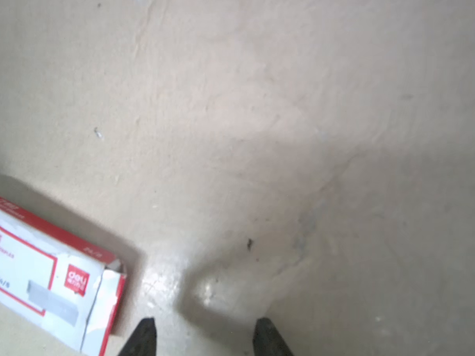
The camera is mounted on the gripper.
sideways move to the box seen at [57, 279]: Left 2.4 inches.
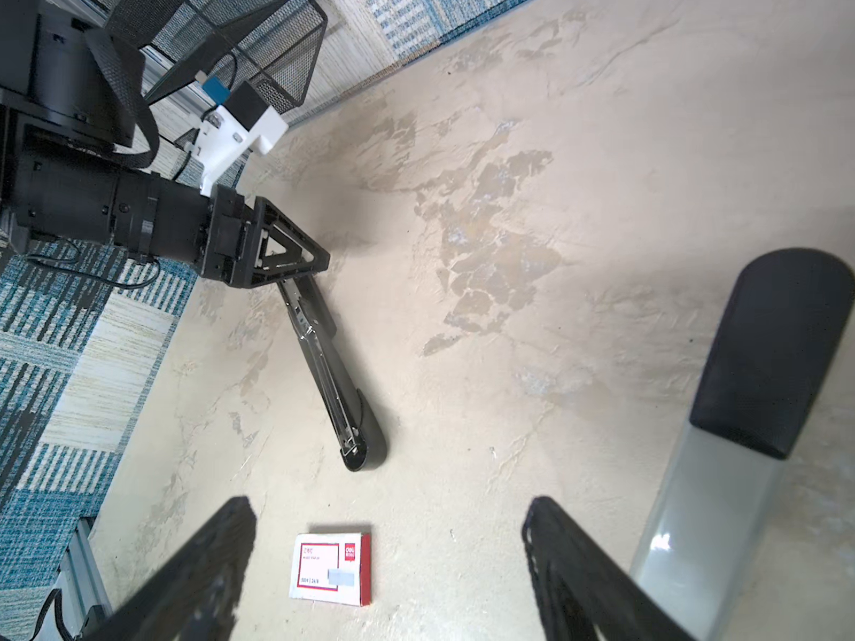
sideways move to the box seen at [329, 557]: Left 1.6 inches.
